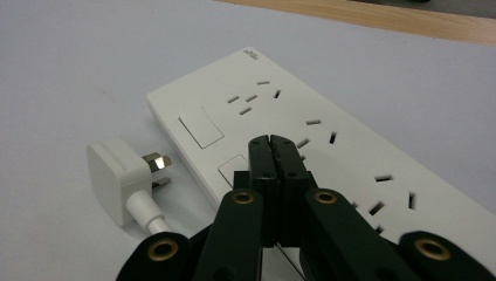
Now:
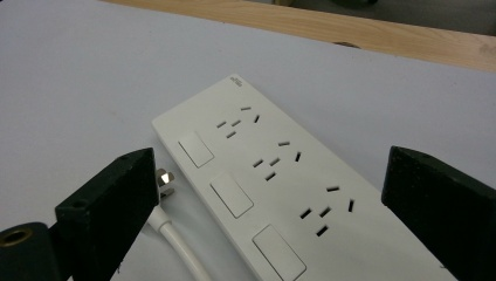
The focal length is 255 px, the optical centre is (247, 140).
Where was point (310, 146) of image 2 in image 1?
[348, 127]
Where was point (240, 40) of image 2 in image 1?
[253, 20]
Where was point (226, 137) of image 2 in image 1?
[239, 114]
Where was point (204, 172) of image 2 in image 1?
[210, 154]
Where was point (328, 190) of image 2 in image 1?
[377, 180]
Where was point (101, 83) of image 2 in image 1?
[93, 61]
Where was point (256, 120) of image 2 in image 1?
[277, 95]
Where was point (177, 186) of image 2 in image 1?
[174, 175]
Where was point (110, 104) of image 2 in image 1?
[101, 82]
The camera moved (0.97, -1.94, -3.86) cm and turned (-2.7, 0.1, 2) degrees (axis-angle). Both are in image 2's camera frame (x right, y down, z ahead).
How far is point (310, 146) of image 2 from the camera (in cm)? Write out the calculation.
Match in image 1: (348, 127)
Lens distortion: small
Without the rotation = (348, 127) rotated by (2.7, -0.1, -2) degrees = (347, 111)
Parallax in x = 347 − 310 = 37 px
Pixels from centre = 347 − 247 = 100 px
Depth = (focal length × move right − pixels from centre × move ahead) / parallax = (255 × 0.97 − 100 × (-3.86)) / 37 = (247.35 − (-386)) / 37 = 633.35 / 37 = 17.1 cm
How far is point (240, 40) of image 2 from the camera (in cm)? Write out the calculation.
Match in image 1: (253, 20)
Lens distortion: small
Without the rotation = (253, 20) rotated by (2.7, -0.1, -2) degrees = (248, 5)
Parallax in y = 5 − 40 = -35 px
Pixels from centre = 5 − 140 = -135 px
Depth = (focal length × move down − pixels from centre × move ahead) / parallax = (255 × (-1.94) − (-135) × (-3.86)) / (-35) = (-494.7 − 521.1) / (-35) = -1015.8 / (-35) = 29.0 cm
